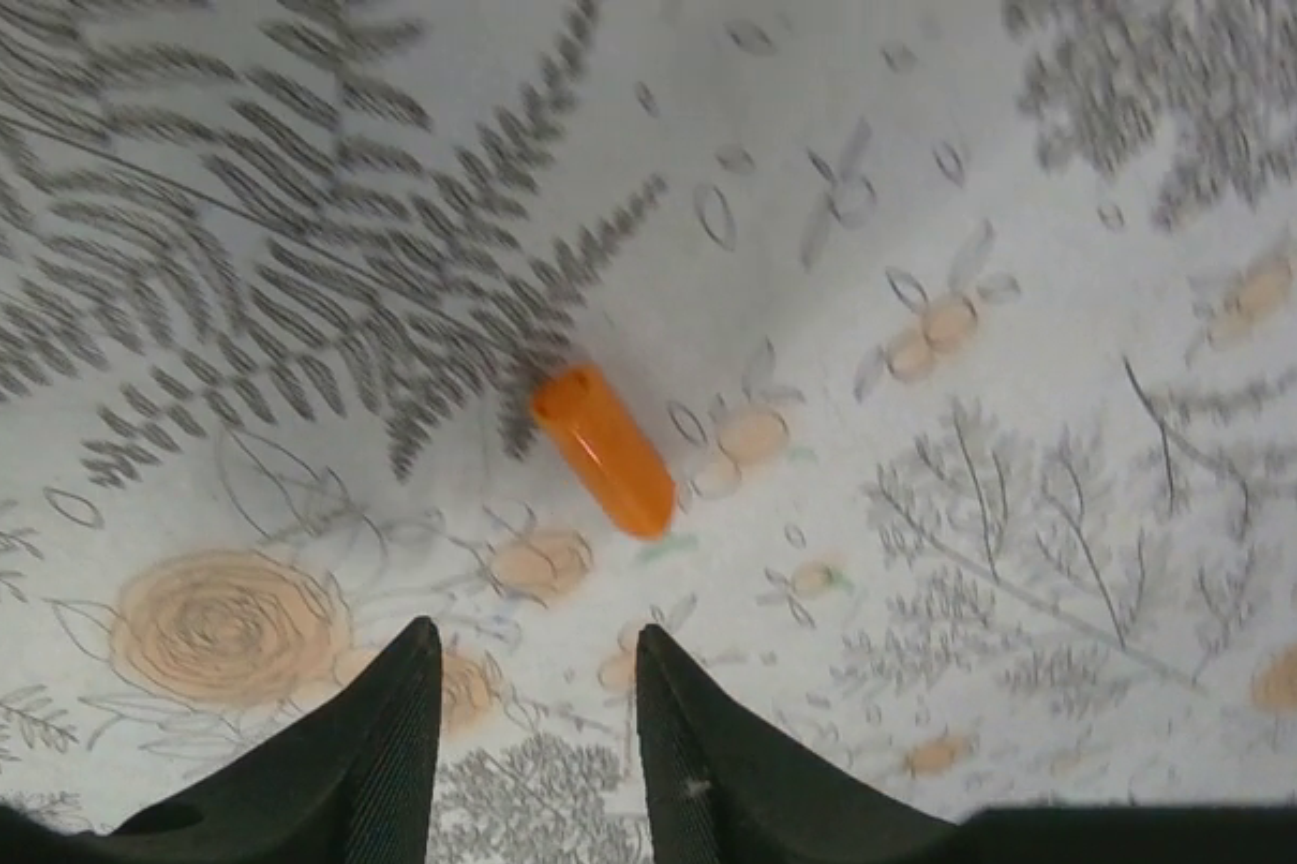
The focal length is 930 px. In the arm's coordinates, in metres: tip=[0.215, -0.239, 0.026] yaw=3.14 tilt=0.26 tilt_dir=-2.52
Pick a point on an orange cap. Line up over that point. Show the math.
Orange cap: pixel (579, 408)
Where the gripper would land: (517, 549)
Gap right in the picture ≈ 0.009 m
Gap up in the picture ≈ 0.033 m
Picture right, in the arm's axes = (cos(yaw), sin(yaw)) = (cos(3.14), sin(3.14)) = (-1.000, 0.002)
Picture up, in the arm's axes = (-sin(yaw), cos(yaw)) = (-0.002, -1.000)
Move = gap right × picture right + gap up × picture up = 0.009 × (-1.000, 0.002) + 0.033 × (-0.002, -1.000) = (-0.009, -0.033) m
New position = tip + move = (0.215, -0.239) + (-0.009, -0.033) = (0.206, -0.272) m
Distance to move = √((-0.009)² + (-0.033)²) = 0.034 m
Already lined up (within 0.02 m)? 0.034 ≥ 0.02, so no
